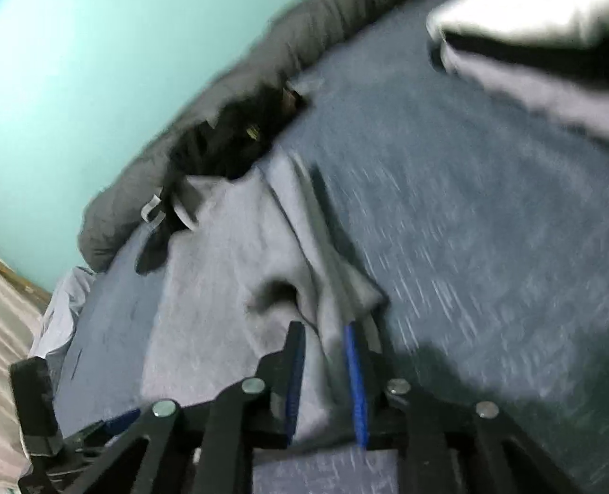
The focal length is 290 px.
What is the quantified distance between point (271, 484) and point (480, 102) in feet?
1.176

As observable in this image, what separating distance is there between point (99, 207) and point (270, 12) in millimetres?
953

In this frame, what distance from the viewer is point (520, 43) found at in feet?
0.446

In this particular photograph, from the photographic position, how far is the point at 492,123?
195mm

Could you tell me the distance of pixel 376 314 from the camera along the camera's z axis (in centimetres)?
17.4

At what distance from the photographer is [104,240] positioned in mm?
929

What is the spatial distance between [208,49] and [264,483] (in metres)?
1.146

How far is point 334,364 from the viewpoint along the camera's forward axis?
14.0 centimetres

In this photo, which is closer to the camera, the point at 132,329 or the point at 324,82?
the point at 132,329

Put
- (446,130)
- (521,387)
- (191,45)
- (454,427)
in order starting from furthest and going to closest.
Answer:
(191,45) > (446,130) > (521,387) > (454,427)

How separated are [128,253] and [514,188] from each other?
39.82 inches

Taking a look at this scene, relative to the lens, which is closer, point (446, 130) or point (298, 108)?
point (446, 130)

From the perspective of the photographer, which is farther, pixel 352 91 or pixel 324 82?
pixel 324 82

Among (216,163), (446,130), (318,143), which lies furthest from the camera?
(216,163)

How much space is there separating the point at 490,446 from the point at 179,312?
28.6 centimetres

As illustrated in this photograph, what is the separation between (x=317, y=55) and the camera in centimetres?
70.4

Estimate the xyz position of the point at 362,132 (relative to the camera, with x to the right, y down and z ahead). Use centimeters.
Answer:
(6.7, -13.8, 32.6)

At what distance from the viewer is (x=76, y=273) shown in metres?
1.120

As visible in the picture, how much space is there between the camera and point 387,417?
2.58 inches

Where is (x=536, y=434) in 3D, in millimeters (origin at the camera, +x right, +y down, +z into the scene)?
(97, 80, 74)

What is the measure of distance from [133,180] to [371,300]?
1.009m

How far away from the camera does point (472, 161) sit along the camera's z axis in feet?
0.622

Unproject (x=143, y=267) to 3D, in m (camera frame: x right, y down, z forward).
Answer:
(-0.350, 0.041, 0.560)
